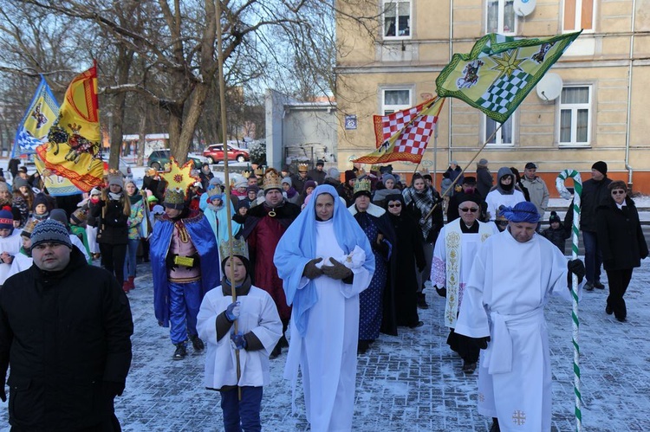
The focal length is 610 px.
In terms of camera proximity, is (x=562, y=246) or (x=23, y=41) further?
(x=23, y=41)

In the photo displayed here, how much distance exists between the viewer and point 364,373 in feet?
20.4

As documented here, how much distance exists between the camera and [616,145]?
21.6m

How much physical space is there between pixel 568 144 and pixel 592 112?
137 cm

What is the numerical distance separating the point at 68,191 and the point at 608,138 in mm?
19350

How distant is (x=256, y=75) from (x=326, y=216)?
41.8ft

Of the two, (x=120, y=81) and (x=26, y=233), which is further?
(x=120, y=81)

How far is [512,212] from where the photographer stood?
14.4 feet

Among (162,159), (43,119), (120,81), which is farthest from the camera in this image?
(162,159)

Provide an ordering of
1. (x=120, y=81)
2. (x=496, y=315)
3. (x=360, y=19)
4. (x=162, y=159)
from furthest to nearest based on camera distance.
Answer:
1. (x=162, y=159)
2. (x=120, y=81)
3. (x=360, y=19)
4. (x=496, y=315)

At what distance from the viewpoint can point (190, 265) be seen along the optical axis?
656cm

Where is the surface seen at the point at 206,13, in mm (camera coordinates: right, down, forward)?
(-3095, -5306, 16000)

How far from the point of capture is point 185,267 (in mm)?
6668

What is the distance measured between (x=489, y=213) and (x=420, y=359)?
290 cm

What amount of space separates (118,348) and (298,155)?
2544cm

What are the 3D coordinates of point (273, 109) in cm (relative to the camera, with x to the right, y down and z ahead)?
(-218, -450, 2581)

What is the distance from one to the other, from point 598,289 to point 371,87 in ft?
46.8

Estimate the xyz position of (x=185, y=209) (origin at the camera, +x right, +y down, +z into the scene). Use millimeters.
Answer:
(-1560, -68, 6816)

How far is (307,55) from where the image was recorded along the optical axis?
15.9m

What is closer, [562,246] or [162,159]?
[562,246]

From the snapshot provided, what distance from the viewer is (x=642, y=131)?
70.2ft

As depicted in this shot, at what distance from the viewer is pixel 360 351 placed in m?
6.87

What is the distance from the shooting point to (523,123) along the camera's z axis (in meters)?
21.8
